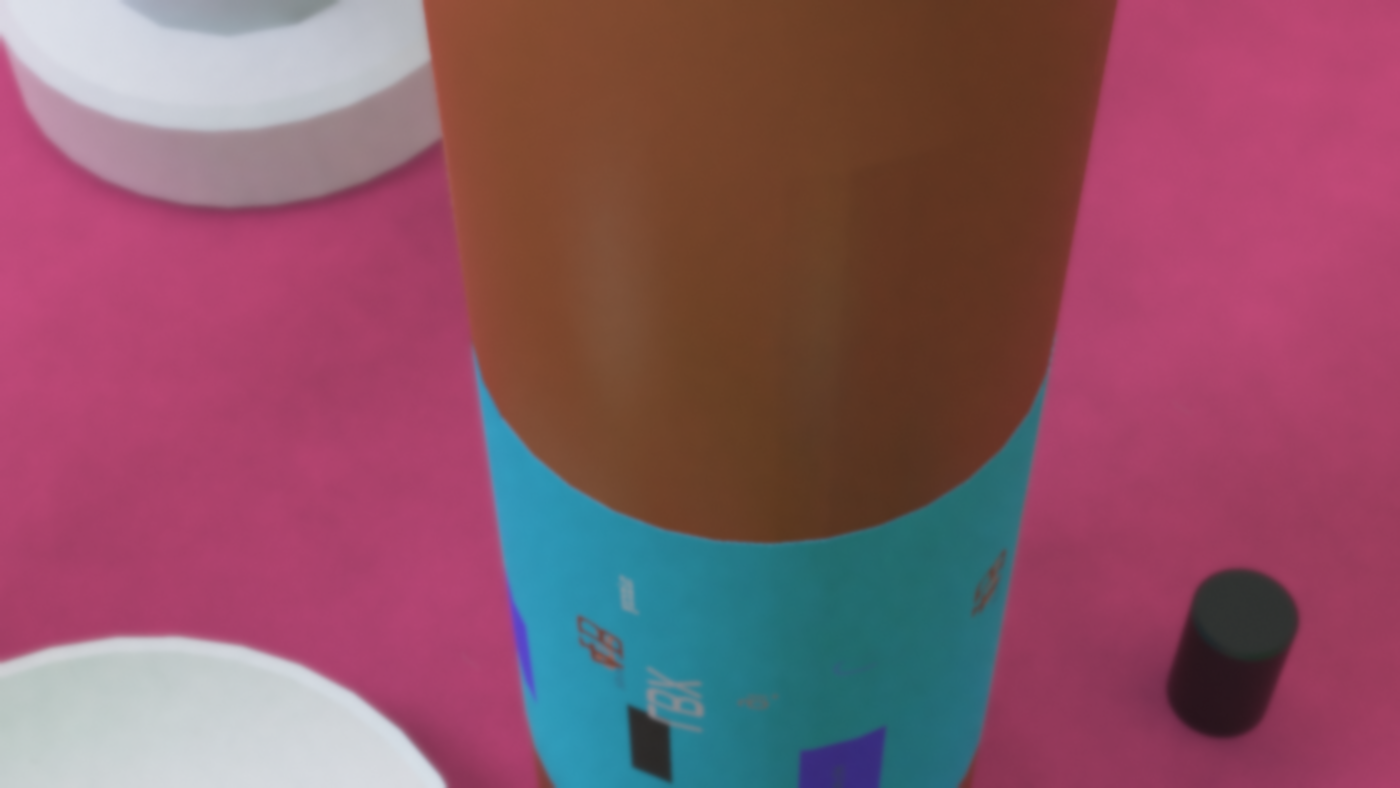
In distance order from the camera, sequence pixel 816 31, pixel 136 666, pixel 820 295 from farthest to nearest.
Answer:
pixel 136 666 → pixel 820 295 → pixel 816 31

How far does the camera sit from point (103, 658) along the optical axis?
0.455 meters

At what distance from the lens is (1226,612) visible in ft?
1.493

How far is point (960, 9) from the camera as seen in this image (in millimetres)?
257

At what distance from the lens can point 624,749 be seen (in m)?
0.386

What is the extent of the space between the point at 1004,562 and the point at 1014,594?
0.428 ft

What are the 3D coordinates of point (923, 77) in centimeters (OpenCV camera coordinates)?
(2.5, -3.5, 25.8)

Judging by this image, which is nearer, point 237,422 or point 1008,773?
point 1008,773

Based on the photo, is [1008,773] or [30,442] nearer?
[1008,773]

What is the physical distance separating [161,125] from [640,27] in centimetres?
30.7

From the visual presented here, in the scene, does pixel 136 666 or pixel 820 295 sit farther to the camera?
pixel 136 666

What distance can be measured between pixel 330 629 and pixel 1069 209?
242 mm

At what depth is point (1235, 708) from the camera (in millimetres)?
466

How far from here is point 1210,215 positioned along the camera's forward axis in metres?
0.560

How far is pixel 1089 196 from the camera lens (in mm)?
564

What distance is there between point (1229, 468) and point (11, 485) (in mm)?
271

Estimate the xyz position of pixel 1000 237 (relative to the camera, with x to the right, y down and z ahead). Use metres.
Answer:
(0.037, -0.019, 0.285)

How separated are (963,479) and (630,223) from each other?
0.078 meters

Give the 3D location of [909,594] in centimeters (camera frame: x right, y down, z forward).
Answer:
(3.1, 3.0, 34.4)

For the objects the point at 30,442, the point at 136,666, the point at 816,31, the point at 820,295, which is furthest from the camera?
the point at 30,442

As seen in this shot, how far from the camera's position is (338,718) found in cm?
45.0

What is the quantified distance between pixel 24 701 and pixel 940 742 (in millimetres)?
183

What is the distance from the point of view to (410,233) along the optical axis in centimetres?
55.9
